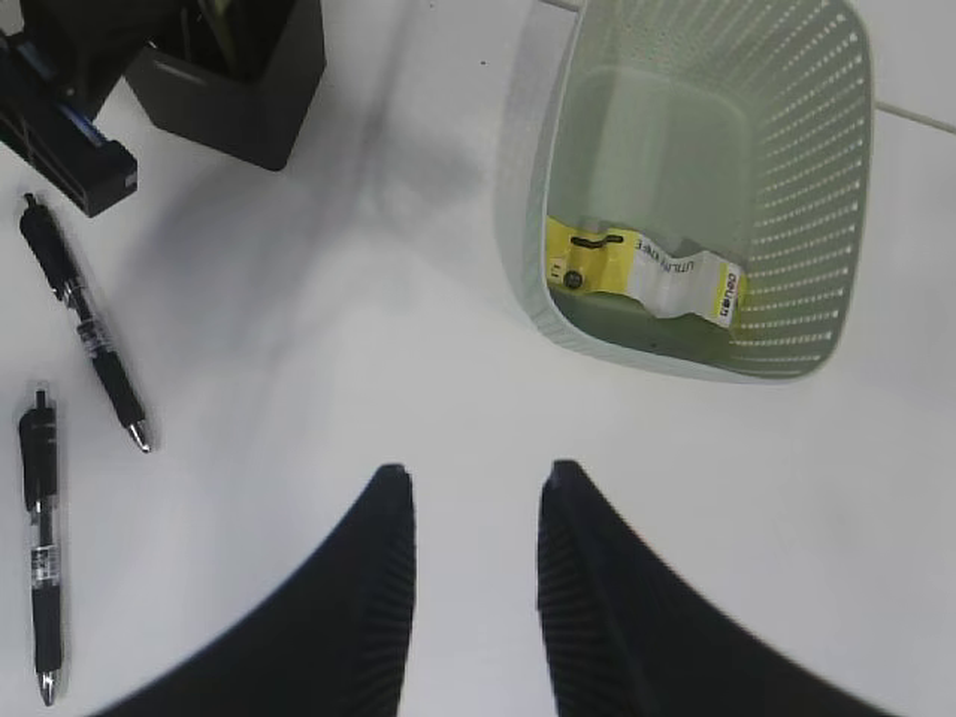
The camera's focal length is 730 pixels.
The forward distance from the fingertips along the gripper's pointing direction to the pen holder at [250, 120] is 10.2 inches.
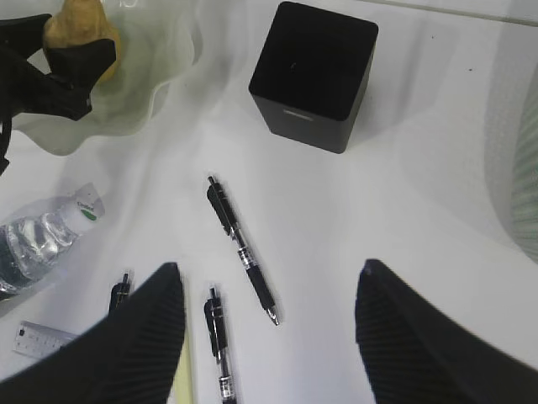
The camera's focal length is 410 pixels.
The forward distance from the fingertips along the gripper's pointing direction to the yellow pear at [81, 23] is 10.7 inches.
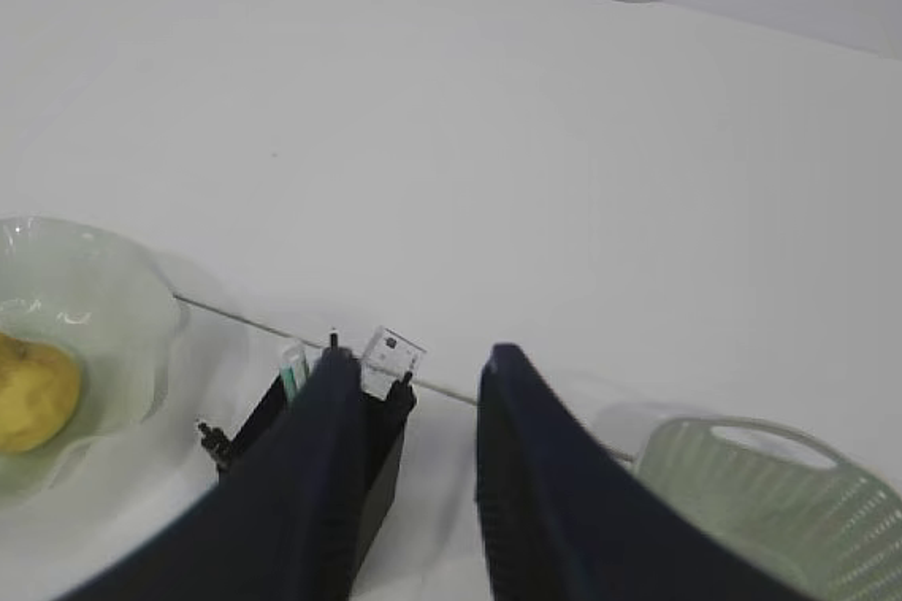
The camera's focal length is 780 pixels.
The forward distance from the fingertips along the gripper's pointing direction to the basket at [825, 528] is 8.9 inches.
